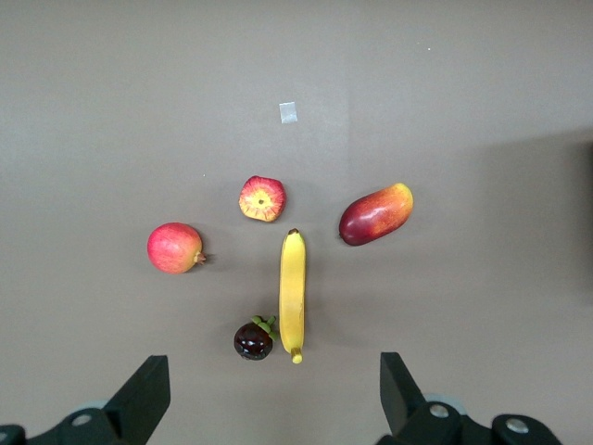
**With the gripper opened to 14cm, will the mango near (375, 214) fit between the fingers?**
yes

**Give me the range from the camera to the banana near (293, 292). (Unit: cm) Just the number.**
54.3

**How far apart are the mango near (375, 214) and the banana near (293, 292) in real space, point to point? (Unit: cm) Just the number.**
16.9

